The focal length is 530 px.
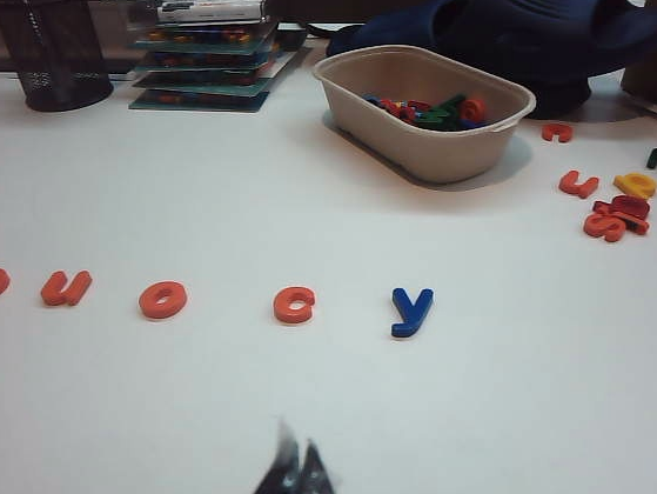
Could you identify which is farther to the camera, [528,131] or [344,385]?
[528,131]

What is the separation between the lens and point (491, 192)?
38.0 centimetres

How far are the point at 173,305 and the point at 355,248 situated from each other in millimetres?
114

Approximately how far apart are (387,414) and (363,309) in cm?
6.8

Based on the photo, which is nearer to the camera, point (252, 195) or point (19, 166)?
point (252, 195)

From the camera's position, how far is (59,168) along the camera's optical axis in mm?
439

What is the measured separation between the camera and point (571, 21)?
0.420 metres

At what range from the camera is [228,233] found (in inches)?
14.03

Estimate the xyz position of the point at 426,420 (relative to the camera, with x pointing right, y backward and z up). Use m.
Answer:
(0.043, -0.235, -0.077)

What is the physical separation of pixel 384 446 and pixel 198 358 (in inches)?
4.09

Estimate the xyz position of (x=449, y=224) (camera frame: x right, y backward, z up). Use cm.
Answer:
(8.0, -35.2, 1.5)

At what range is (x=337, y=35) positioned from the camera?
1.935ft

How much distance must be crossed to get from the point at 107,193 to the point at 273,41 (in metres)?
0.277

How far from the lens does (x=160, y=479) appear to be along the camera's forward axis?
8.69 inches

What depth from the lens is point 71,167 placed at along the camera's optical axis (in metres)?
0.440

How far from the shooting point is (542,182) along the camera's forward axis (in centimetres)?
38.7

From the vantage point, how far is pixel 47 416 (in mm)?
249

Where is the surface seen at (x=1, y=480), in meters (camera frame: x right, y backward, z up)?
(-0.134, -0.224, -0.096)

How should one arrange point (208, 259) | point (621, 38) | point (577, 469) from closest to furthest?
point (577, 469) → point (208, 259) → point (621, 38)

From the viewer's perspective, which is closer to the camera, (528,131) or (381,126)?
(381,126)

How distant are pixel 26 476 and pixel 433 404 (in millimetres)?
174

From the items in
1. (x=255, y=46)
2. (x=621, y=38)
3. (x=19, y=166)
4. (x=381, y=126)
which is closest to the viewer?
(x=381, y=126)

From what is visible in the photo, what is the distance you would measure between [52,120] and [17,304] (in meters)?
0.268
